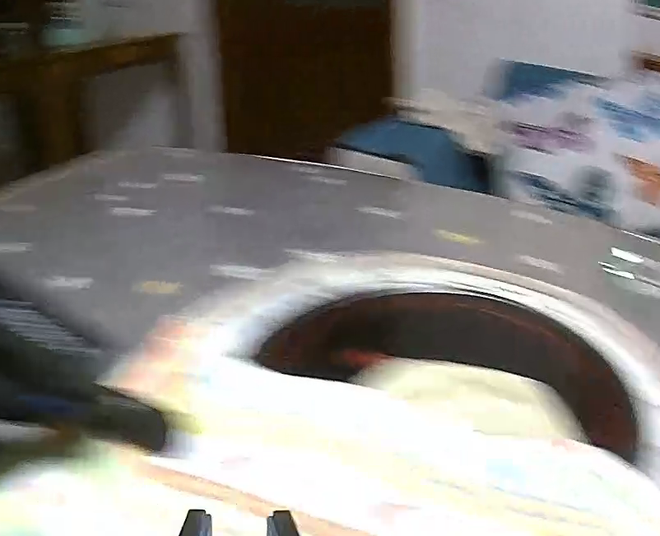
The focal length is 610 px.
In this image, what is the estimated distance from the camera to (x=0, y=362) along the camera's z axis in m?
0.159

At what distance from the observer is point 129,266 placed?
1.483 feet

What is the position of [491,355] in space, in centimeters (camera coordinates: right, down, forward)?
(9.6, 4.9, 35.2)

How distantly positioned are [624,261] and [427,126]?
106.5 cm

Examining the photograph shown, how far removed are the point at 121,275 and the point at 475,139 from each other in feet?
4.150

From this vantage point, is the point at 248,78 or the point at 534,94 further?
the point at 248,78

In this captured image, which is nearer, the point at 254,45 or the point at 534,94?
the point at 534,94

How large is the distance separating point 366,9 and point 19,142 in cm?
273.0

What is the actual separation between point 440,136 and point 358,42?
1011 millimetres

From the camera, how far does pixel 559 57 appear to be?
70.56 inches

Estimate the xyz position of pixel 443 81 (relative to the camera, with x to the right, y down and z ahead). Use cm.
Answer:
(39.8, -64.1, 200.8)

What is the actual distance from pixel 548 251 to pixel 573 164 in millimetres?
1044

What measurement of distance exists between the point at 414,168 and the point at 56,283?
0.983 metres

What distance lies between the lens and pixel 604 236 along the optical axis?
53.4 centimetres

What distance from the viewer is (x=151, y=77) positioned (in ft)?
8.535

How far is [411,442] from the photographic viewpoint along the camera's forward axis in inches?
9.72

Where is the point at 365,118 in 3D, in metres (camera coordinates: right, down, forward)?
(0.148, -0.581, 2.337)

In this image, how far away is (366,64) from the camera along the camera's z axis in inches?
88.99

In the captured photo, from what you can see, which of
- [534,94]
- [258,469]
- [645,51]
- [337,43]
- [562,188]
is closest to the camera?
[258,469]

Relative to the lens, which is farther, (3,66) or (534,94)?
(3,66)

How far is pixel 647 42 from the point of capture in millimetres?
1938

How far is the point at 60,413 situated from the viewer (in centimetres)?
18.9

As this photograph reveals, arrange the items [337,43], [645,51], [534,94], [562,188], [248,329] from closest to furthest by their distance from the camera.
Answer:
[248,329] → [562,188] → [534,94] → [645,51] → [337,43]
